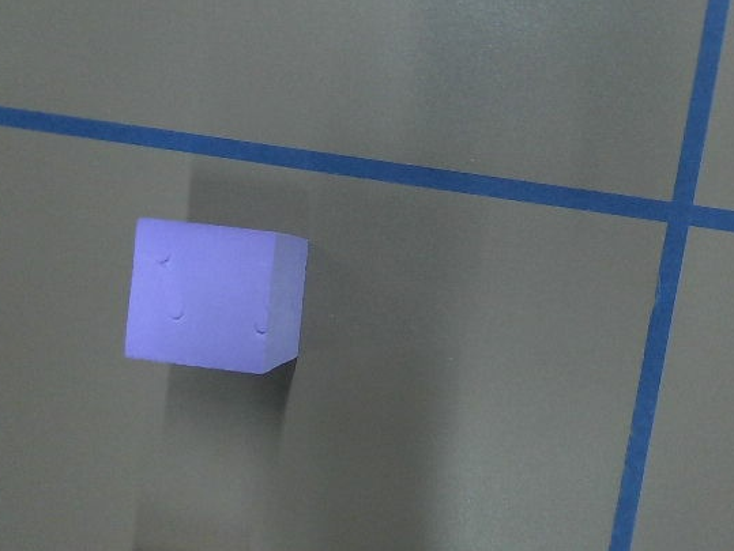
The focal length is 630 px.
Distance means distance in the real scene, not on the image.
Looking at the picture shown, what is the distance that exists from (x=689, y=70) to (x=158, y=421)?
324mm

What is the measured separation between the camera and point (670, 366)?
0.997 feet

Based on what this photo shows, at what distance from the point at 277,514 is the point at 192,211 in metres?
0.17

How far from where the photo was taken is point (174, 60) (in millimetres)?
336

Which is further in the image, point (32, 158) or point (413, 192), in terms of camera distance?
point (32, 158)

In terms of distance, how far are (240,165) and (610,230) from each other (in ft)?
0.63

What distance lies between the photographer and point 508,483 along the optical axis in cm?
31.5

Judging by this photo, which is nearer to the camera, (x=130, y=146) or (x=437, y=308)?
(x=437, y=308)

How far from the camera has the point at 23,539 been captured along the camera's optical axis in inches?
13.77

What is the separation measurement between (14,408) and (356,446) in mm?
189

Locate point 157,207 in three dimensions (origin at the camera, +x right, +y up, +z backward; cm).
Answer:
(-11.1, 3.6, -33.8)

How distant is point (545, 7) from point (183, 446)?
0.29 metres

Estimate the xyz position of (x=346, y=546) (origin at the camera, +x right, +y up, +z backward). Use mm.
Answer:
(-11, -142, -326)

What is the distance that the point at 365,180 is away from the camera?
0.32 m

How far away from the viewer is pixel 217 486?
0.34 m

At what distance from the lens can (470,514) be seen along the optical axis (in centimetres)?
31.7

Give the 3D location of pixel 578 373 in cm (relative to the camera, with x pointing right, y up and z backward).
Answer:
(10.6, -4.9, -31.0)

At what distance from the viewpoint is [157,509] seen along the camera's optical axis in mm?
339

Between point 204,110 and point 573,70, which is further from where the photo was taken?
point 204,110

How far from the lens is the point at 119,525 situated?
1.123 ft

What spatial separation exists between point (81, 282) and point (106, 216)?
3.8 cm
